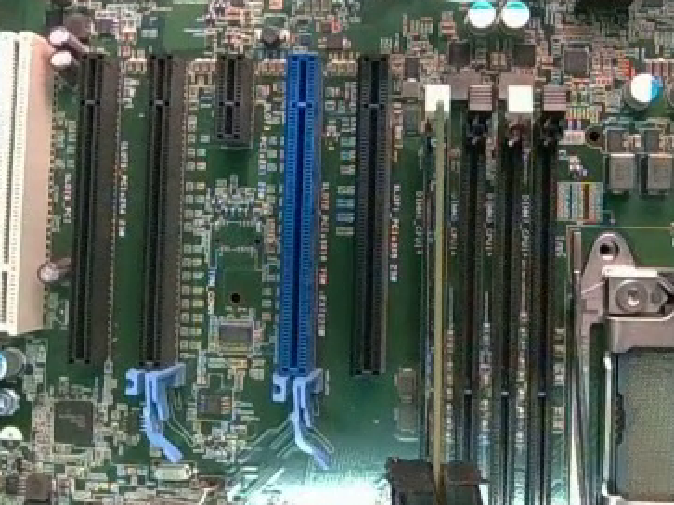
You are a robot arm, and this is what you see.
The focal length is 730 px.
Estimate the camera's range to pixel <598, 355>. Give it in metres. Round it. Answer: 0.20 m
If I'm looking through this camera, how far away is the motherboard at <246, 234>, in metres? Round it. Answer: 0.22 m
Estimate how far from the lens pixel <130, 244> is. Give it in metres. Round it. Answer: 0.22 m
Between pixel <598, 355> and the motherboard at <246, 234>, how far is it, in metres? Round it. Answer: 0.11 m
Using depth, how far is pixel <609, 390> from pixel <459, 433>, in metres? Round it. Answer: 0.04 m
